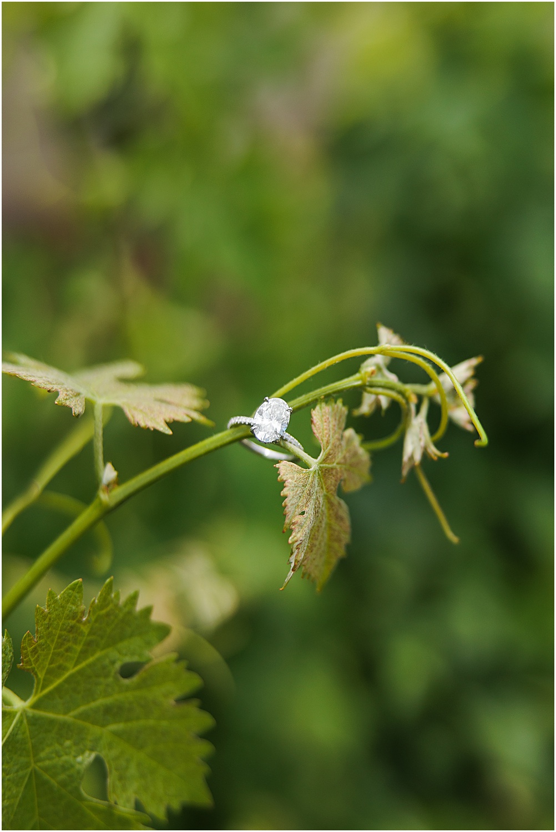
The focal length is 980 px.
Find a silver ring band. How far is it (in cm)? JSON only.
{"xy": [266, 451], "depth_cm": 27.1}
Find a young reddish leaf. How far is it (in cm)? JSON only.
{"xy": [321, 494], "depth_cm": 25.1}
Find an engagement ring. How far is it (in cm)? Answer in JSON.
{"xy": [269, 427], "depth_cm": 24.8}
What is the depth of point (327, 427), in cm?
24.9
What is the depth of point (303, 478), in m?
0.244
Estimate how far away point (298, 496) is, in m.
0.242
